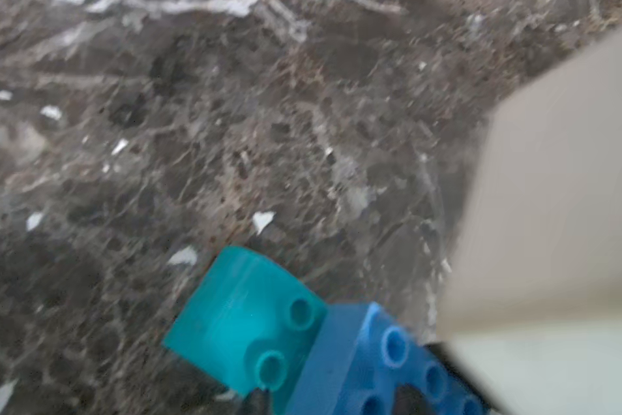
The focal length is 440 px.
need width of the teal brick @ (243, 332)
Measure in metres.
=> 0.037 m
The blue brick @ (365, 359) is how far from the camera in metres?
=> 0.109 m
